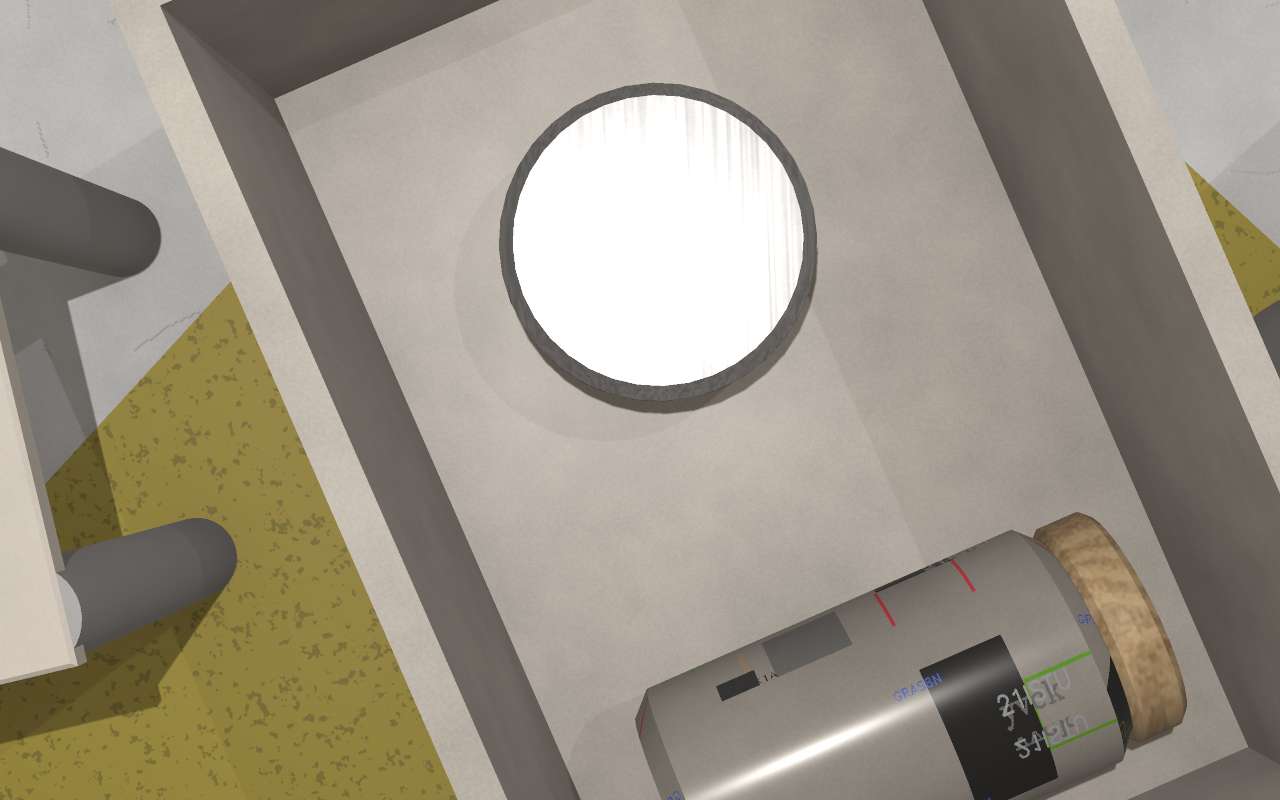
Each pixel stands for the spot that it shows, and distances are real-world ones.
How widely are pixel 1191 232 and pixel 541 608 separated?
8.32 inches

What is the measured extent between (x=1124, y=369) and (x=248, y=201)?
0.746 feet

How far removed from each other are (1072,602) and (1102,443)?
0.248 ft

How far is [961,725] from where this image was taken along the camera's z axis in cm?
42.5

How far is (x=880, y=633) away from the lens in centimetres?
43.7

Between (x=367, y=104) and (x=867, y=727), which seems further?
(x=367, y=104)

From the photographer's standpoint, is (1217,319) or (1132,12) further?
(1132,12)

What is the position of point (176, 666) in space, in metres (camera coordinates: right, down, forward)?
(-0.133, 0.076, 0.494)

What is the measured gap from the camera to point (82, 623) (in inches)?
14.07

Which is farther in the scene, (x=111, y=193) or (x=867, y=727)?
(x=111, y=193)

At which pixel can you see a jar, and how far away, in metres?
[932,684], 0.427 metres

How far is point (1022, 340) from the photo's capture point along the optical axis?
0.491 meters

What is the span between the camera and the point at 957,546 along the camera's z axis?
1.611 feet

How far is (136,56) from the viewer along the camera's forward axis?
37.4 cm

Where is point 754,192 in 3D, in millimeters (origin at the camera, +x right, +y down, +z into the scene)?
(30, -55, 456)

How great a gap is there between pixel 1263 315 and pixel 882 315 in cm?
10.7

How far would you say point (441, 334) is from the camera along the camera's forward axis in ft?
1.611

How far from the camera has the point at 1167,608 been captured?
1.611ft
